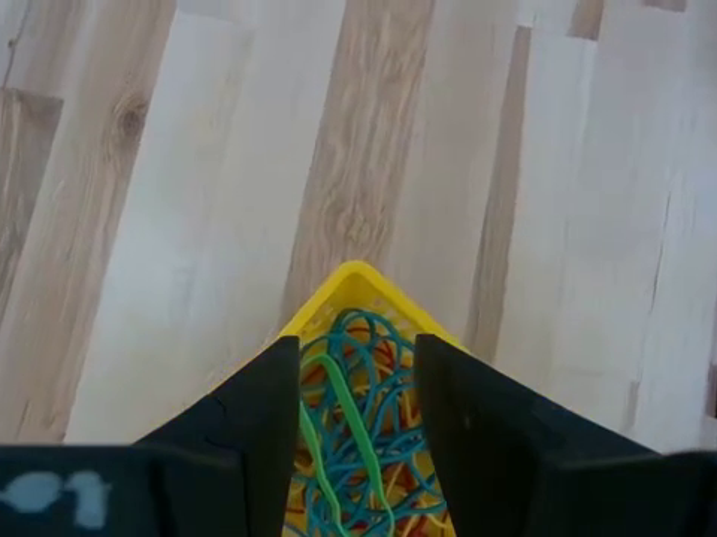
Q1. camera to pixel (x=508, y=316) distance pls
I need it in centimeters. Round it. Don't use digits.
A1. twenty-four centimetres

Q2. Tell me how far it is between pixel (x=508, y=316) and pixel (x=248, y=321). I need it in centimeters. Round it. Don't use digits.
A2. thirteen centimetres

Q3. Give an estimate of the distance between pixel (x=221, y=494) and pixel (x=179, y=146). I need it in centimeters. Round it. Don't use digits.
A3. twenty-two centimetres

Q4. distance from camera to pixel (x=179, y=146), in centimeters? Round it. Don't use digits.
A4. twenty-four centimetres

